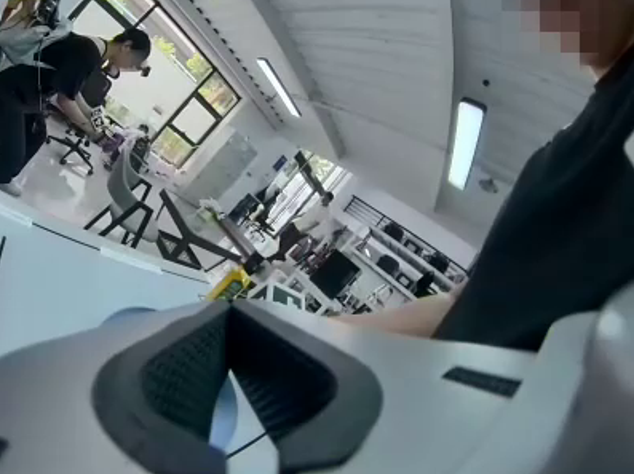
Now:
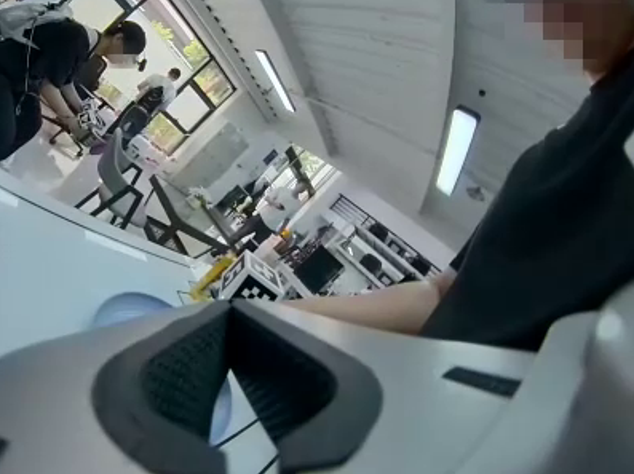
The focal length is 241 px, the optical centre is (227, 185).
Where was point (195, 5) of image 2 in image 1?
[194, 18]
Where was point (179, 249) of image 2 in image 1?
[192, 262]
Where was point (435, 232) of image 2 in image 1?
[451, 227]
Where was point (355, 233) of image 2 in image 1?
[370, 235]
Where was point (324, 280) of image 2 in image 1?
[342, 284]
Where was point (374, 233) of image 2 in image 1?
[389, 234]
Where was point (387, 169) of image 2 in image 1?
[398, 168]
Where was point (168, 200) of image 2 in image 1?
[179, 213]
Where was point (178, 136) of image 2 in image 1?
[186, 148]
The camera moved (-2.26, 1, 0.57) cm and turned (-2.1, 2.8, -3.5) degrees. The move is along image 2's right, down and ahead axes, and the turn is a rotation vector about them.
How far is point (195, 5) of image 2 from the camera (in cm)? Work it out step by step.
Match in image 1: (194, 18)
Lens distortion: too large to triangulate
Estimated depth ~ 345.7 cm
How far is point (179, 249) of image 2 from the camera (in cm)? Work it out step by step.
Match in image 1: (192, 262)
Lens distortion: small
Corrected for the turn = (192, 262) rotated by (2.1, -2.8, 3.5) degrees = (176, 250)
Shift in x = 176 - 179 = -3 px, too small to triangulate
Estimated depth ~ 194.1 cm
